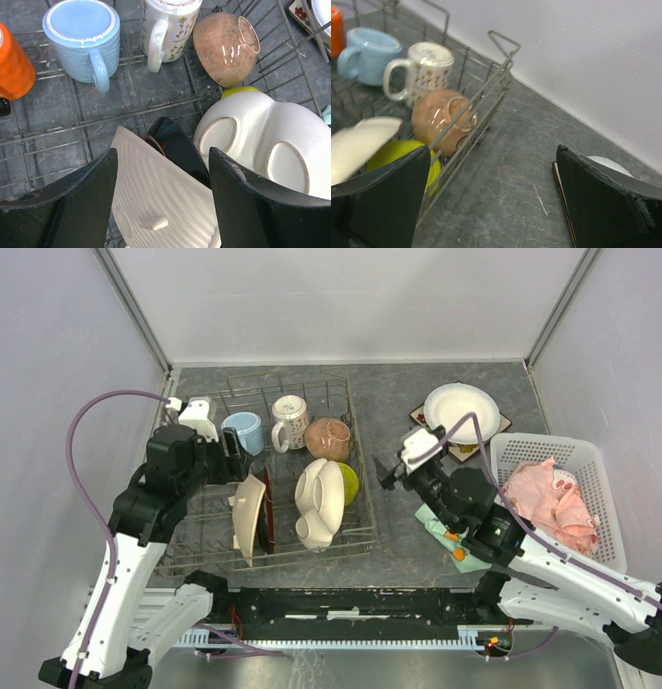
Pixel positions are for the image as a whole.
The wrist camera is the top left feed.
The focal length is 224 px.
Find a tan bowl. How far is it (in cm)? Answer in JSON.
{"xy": [224, 49], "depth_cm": 33.2}
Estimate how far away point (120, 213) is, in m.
0.25
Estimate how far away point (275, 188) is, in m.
0.08
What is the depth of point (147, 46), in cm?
36.7
